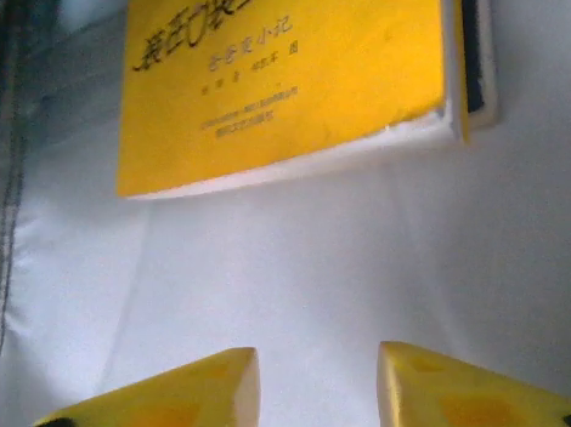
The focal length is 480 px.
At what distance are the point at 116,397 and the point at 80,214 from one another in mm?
173

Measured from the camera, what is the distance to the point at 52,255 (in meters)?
0.239

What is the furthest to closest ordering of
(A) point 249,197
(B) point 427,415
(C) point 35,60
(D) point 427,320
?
(C) point 35,60, (A) point 249,197, (D) point 427,320, (B) point 427,415

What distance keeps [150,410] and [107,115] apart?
0.179 meters

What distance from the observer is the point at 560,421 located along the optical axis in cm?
6.2

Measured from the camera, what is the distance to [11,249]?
25.8cm

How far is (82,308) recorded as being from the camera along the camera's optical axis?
0.223 meters

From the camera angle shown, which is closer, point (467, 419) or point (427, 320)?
point (467, 419)

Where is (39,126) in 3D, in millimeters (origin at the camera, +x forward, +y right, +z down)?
(256, -130, -46)

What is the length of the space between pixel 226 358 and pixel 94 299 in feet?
0.500

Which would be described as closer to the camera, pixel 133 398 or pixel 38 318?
pixel 133 398

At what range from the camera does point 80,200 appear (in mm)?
230

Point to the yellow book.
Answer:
[288, 43]

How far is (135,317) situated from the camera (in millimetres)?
201

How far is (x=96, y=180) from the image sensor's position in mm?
225

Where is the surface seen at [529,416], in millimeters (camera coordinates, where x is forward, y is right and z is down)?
(63, 33, 28)

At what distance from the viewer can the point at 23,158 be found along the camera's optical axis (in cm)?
26.2

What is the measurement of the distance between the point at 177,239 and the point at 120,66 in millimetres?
91
